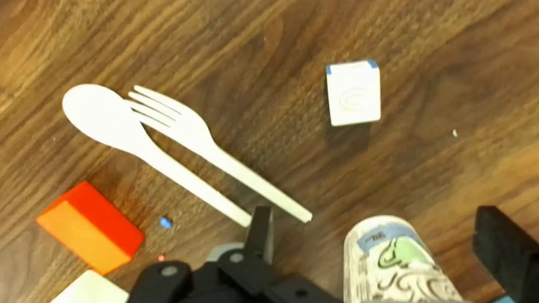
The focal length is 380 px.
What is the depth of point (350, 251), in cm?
27.6
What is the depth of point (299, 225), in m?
0.296
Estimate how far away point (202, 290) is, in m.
0.109
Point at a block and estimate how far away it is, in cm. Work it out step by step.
Pixel: (81, 219)
Edges: (58, 198), (127, 262)
Size in pixels = √((127 − 58)² + (262 − 198)²) = 94 px
Real size ≈ 6.3 cm
Distance from the camera = focal length × real size / size in pixels = 380 × 6.3 / 94 = 25.5 cm
